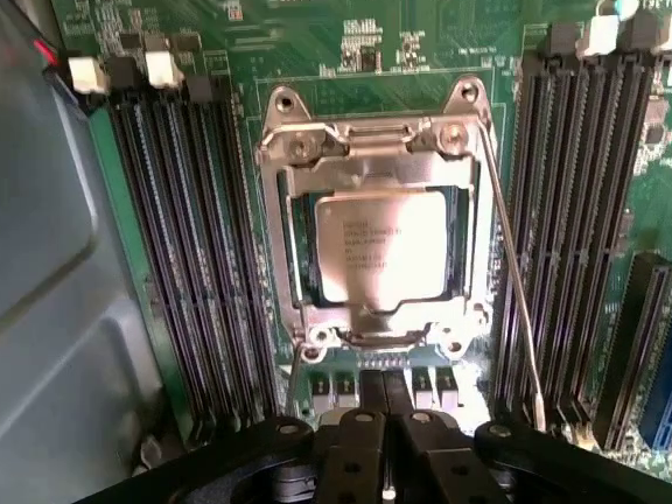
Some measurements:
Calculate the distance from the smooth grey case panel at pixel x=43, y=266 to the thin metal lever rod at pixel x=520, y=296. 6.1 inches
closer to camera: the thin metal lever rod at pixel x=520, y=296 or pixel x=288, y=4? Pixel x=288, y=4
Tell me which of pixel x=487, y=243 and the smooth grey case panel at pixel x=43, y=266 sits nearer to the lens. The smooth grey case panel at pixel x=43, y=266
Say the depth of pixel x=518, y=196. 5.9 inches
Next: pixel x=177, y=295 or pixel x=53, y=445, which is closer to the camera? Pixel x=53, y=445
what depth is pixel x=504, y=131 at 5.7 inches
What is the depth value of pixel x=50, y=382? 5.1 inches
